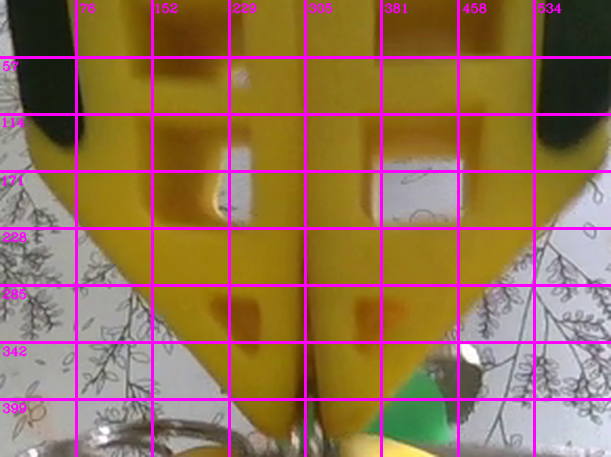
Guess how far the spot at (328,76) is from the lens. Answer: 6.7 centimetres
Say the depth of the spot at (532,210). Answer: 6.9 centimetres
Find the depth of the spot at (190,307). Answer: 7.6 centimetres
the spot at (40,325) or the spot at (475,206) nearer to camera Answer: the spot at (475,206)
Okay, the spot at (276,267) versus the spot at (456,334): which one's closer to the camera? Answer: the spot at (276,267)
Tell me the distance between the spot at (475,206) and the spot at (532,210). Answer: 0.5 centimetres
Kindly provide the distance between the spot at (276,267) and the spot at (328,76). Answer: 1.8 centimetres
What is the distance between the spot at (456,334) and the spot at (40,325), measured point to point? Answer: 13.8 centimetres
